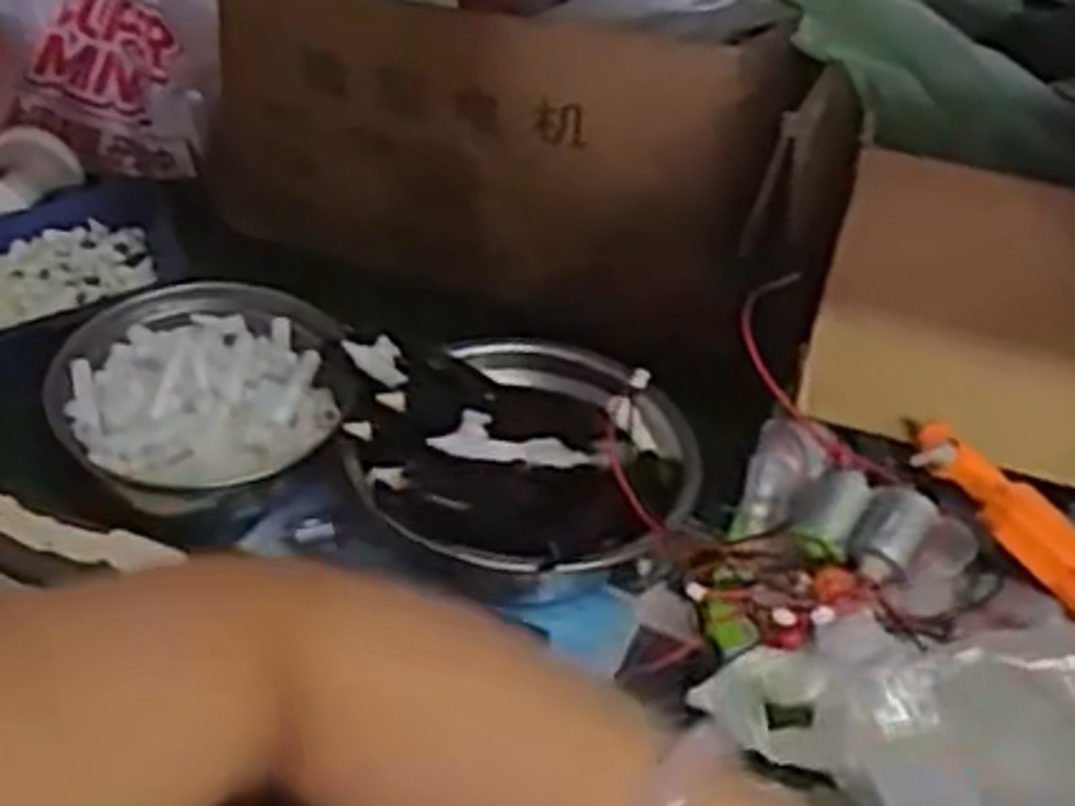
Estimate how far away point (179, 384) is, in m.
0.656
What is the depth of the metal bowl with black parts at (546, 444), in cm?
64.5
